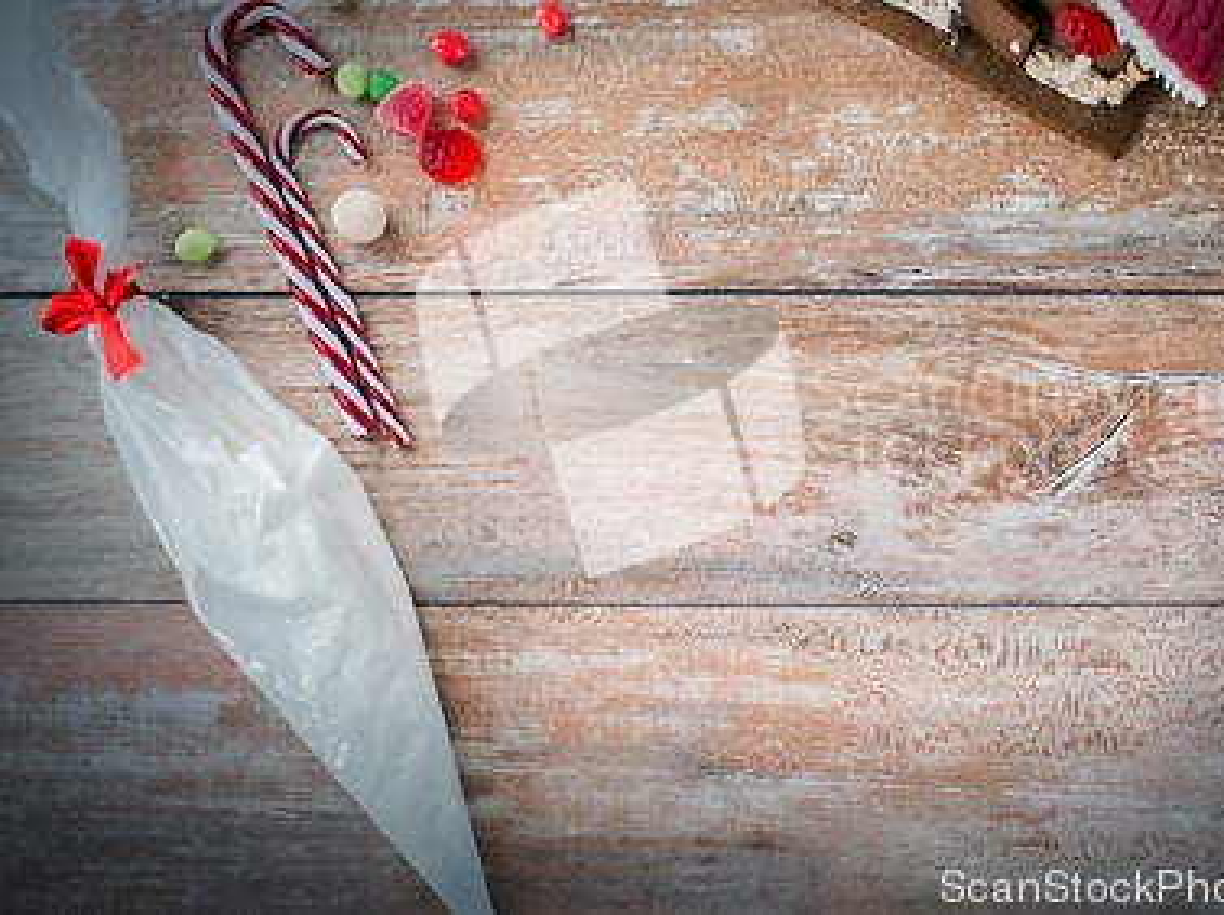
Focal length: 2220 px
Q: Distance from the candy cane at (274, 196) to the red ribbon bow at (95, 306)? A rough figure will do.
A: 7 cm
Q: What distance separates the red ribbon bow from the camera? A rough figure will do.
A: 69 cm
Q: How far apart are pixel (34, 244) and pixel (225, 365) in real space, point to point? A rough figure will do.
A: 8 cm
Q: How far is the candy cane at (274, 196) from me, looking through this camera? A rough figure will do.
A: 72 cm
